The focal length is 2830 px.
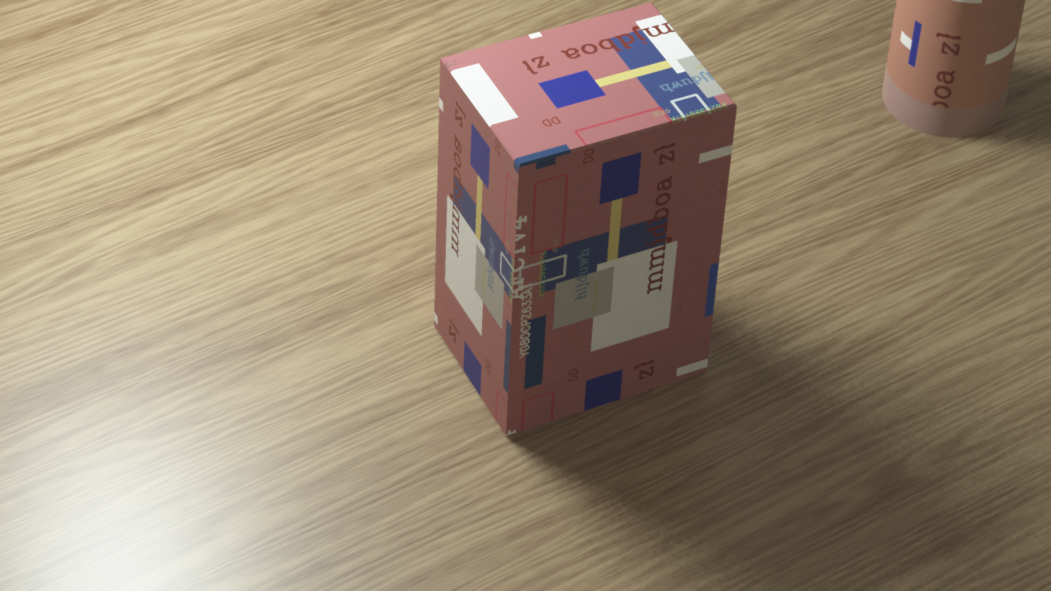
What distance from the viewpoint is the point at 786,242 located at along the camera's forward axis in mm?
1085

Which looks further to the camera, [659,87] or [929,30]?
[929,30]

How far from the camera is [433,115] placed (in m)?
1.13

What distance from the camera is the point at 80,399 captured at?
100.9 cm

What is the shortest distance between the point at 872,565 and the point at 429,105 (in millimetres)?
287

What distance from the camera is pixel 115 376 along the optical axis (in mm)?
1018

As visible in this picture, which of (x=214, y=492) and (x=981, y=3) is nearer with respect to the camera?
(x=214, y=492)

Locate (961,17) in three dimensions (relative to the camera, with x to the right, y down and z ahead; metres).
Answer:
(0.168, -0.107, 1.094)

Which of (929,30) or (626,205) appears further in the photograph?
(929,30)

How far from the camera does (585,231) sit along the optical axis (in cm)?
95.2

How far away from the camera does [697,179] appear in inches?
37.80

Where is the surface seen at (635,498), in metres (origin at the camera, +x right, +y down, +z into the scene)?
(0.038, 0.071, 0.984)

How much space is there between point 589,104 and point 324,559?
178 millimetres

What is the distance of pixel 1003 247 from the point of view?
108.8cm

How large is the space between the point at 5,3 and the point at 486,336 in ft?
1.00

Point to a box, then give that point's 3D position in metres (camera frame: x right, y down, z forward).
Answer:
[579,214], at (0.018, -0.027, 0.945)

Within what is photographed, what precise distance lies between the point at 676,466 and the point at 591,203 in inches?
4.30

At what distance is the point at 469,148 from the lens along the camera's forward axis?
0.96 metres
